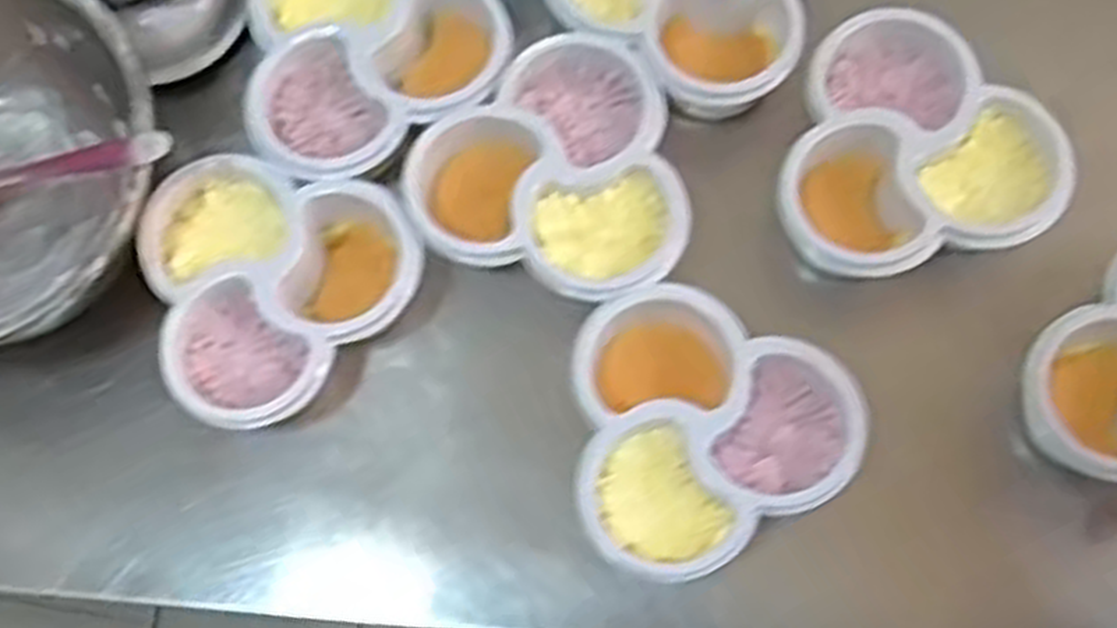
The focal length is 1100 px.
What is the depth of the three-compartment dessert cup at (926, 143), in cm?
57.6
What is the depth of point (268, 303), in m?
0.555
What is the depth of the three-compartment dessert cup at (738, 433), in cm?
55.3
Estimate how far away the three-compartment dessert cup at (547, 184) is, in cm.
57.4
